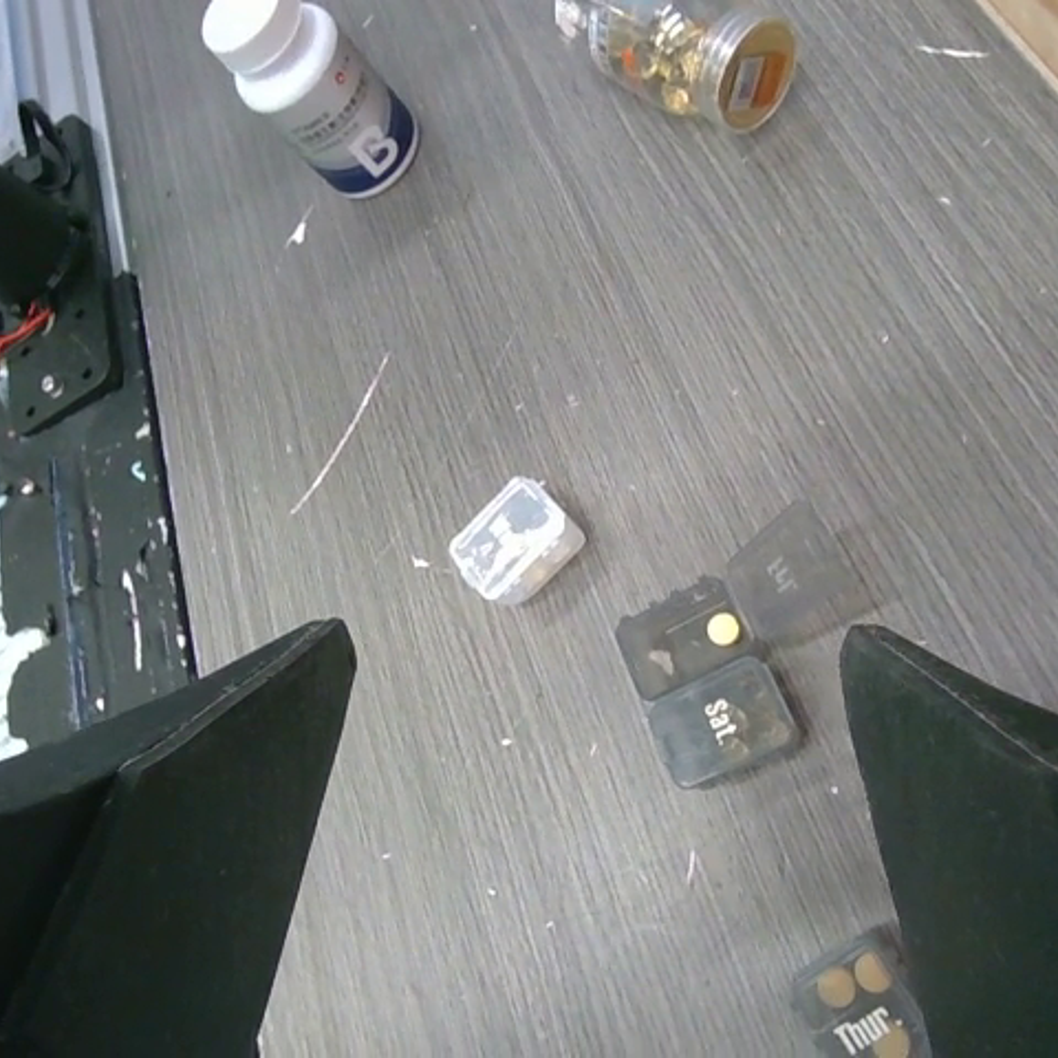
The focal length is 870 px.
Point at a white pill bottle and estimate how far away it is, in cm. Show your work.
Location: (300, 76)
Edge pixels: (274, 121), (352, 43)
Size in the image = sqrt((352 - 274)^2 + (121 - 43)^2) = 110 px
Actual size: about 4.5 cm
Distance from the camera = focal length * actual size / size in the image = 870 * 4.5 / 110 = 35.6 cm
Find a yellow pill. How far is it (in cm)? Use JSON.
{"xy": [721, 629], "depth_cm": 27.2}
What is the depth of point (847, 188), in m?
0.31
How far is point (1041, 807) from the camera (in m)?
0.08
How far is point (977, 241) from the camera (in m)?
0.29
